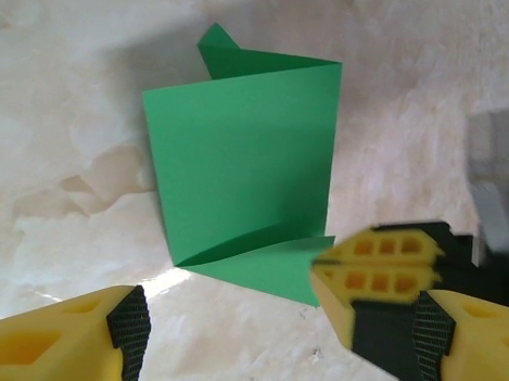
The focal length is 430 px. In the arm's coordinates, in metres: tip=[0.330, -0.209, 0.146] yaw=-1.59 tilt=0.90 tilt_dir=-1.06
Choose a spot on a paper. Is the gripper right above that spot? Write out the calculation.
Paper: pixel (243, 139)
Going straight down, the gripper lands at: (58, 220)
Gap right in the picture: about 0.072 m
Gap up in the picture: about 0.035 m
Picture right, in the arm's axes = (cos(yaw), sin(yaw)) = (cos(-1.59), sin(-1.59)) = (-0.019, -1.000)
Picture up, in the arm's axes = (-sin(yaw), cos(yaw)) = (1.000, -0.019)
Move = gap right * picture right + gap up * picture up = 0.072 * (-0.019, -1.000) + 0.035 * (1.000, -0.019) = (0.034, -0.073) m
Goal = tip + move = (0.330, -0.209) + (0.034, -0.073) = (0.364, -0.282) m
Length of the move = sqrt(0.034^2 + (-0.073)^2) = 0.081 m
Lined up (within 0.02 m)? 0.081 >= 0.02, so no
